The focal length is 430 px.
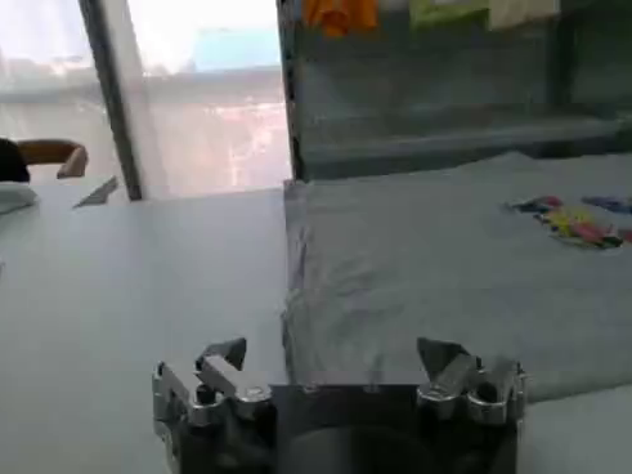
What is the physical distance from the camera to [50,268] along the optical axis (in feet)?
1.441

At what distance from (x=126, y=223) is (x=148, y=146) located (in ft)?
4.336

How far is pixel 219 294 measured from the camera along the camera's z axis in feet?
1.195

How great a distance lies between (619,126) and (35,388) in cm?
145.6

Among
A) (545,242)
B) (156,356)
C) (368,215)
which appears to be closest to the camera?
(156,356)

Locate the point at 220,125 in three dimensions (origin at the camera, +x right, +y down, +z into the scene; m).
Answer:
(-0.386, -0.449, 1.711)

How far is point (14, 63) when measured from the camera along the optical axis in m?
1.627

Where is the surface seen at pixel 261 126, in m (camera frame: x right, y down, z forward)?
(-0.219, -0.443, 1.714)

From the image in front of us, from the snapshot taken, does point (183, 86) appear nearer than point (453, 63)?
No

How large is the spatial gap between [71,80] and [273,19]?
83.5 cm

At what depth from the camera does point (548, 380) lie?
0.799 feet

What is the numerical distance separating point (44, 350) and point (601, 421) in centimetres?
35.9

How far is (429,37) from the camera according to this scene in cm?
142.9

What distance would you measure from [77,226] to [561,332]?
0.559 m

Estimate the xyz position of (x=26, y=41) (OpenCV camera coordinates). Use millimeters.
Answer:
(-1110, -746, 1599)

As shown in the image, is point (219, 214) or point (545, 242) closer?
point (545, 242)

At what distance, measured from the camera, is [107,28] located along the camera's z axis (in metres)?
1.574

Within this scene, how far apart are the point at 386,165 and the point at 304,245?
113.7 centimetres

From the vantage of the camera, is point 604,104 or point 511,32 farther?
point 511,32

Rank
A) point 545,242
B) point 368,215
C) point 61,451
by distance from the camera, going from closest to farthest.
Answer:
point 61,451
point 545,242
point 368,215

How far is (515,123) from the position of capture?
1282mm

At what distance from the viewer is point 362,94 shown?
1.486 meters

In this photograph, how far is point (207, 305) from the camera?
350 mm
